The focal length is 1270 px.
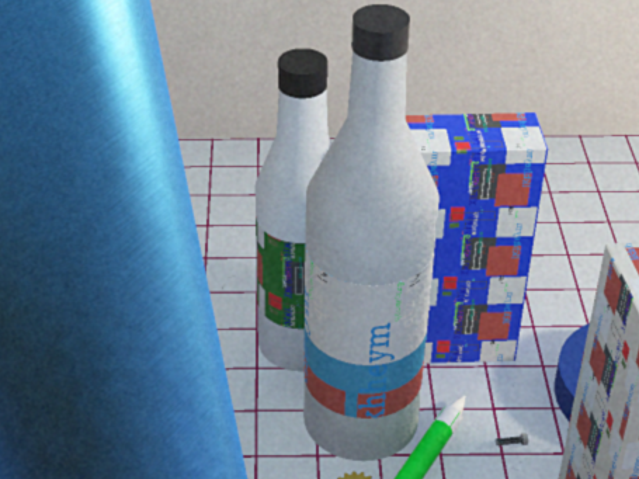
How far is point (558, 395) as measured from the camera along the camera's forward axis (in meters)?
0.861

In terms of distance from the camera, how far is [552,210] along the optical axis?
40.45 inches

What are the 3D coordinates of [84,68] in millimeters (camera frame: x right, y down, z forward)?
(-46, -33, 246)

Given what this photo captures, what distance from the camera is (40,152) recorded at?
24.8cm

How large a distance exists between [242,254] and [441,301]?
7.48 inches

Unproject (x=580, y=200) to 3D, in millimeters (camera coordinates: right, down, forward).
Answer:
(211, -32, 1038)

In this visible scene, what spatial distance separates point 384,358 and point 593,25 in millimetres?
412

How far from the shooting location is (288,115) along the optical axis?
76.9 cm

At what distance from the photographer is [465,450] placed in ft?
2.725

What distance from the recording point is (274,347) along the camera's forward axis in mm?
877

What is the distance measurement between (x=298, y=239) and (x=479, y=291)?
0.430 feet

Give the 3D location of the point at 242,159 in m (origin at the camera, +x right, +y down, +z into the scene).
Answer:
(-0.065, -0.068, 1.075)

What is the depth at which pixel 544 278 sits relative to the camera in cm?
96.2

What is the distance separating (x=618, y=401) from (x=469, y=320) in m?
0.189

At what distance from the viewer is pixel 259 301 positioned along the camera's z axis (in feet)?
2.850

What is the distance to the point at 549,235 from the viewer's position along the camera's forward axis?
100.3 centimetres
